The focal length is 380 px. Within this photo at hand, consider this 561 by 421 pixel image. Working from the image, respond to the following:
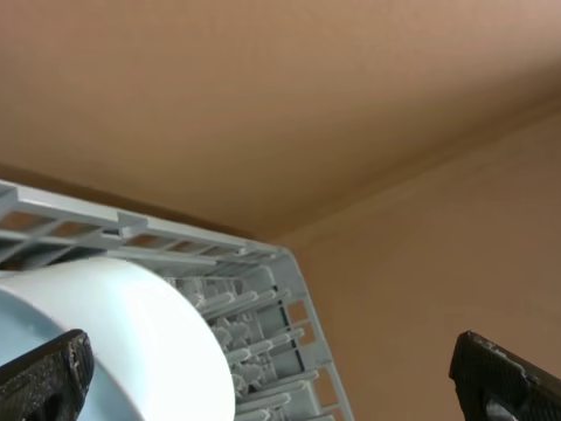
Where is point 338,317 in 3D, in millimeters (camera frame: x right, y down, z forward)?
(94, 175, 621)

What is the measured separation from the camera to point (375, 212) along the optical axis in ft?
2.042

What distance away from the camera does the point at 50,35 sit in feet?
0.527

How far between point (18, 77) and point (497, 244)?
597 millimetres

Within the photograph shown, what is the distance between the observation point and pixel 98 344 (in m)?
0.143

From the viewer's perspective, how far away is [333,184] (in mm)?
508

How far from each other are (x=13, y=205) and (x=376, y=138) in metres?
0.339

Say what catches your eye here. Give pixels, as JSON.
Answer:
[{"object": "pale blue bowl", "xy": [102, 322]}]

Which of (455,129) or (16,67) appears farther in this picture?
(455,129)

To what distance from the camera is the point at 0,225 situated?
20.8cm

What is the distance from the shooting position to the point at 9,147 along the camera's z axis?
0.711 feet

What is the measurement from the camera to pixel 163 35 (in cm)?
18.3

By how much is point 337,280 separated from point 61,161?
1.560 feet

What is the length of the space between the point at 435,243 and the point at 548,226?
15.2 cm

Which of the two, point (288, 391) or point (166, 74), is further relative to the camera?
point (288, 391)

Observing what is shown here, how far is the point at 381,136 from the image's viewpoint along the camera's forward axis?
415 mm

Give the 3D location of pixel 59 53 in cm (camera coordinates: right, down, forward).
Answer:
(-10.2, -7.2, 17.0)

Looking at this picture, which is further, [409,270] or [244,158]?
[409,270]
